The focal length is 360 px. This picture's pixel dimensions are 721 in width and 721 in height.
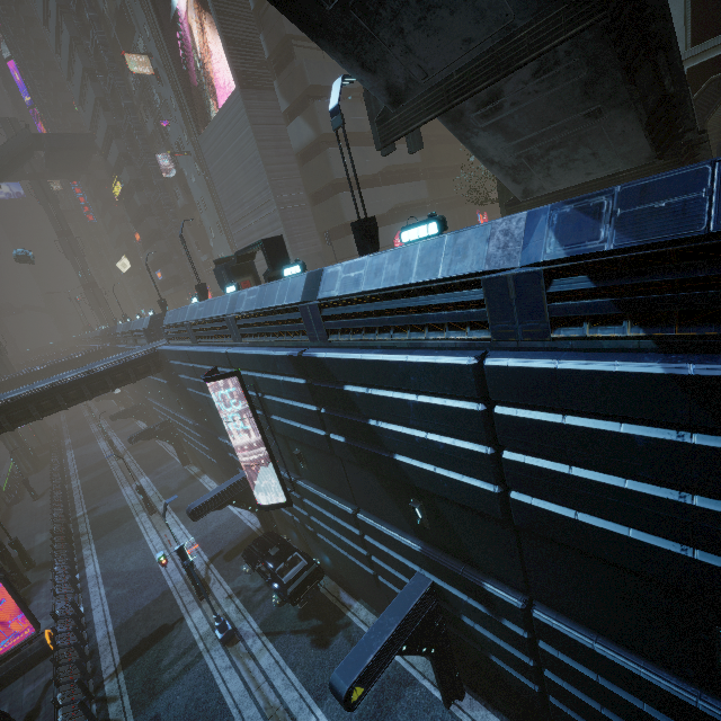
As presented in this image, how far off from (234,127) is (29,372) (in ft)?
127

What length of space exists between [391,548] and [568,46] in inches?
547

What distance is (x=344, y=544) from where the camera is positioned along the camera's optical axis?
14.3 metres

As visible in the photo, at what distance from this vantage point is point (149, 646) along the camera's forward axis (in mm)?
16797

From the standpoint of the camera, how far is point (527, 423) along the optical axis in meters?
6.11

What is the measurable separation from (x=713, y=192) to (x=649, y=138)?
26.9 feet

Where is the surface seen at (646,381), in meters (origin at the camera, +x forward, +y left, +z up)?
(4.62, -3.66, -0.27)

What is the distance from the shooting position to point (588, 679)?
7.47 m

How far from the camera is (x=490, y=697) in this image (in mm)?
11148

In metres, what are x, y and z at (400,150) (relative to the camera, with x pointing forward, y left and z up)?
(30.33, -3.36, 17.68)

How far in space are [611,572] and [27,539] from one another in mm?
40699

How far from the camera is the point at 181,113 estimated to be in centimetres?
3541

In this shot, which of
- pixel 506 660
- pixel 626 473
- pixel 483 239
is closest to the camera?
pixel 626 473

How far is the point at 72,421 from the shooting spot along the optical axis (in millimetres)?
65562

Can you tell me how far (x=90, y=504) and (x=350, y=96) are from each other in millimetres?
41150

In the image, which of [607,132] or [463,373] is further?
[607,132]

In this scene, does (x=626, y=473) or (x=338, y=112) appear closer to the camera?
(x=626, y=473)

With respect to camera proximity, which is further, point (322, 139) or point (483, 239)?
point (322, 139)

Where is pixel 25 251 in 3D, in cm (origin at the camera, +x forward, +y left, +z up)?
(3862, 3591, 1165)

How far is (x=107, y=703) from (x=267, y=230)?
95.4 ft

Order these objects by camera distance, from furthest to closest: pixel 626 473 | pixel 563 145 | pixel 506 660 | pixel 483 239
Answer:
pixel 563 145, pixel 506 660, pixel 483 239, pixel 626 473

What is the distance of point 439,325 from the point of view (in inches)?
295

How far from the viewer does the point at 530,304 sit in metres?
5.74
